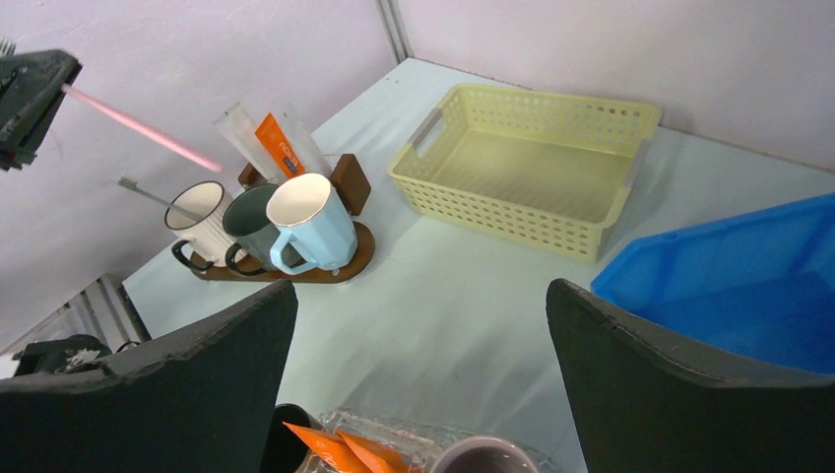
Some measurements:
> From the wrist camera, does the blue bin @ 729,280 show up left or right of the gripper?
right
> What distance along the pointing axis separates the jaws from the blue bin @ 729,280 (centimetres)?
15.3 cm
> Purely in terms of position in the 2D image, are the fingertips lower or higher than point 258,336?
higher
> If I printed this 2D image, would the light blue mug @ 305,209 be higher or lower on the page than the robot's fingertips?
higher
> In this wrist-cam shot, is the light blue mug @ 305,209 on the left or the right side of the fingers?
left
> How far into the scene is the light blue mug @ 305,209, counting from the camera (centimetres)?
50.3 cm
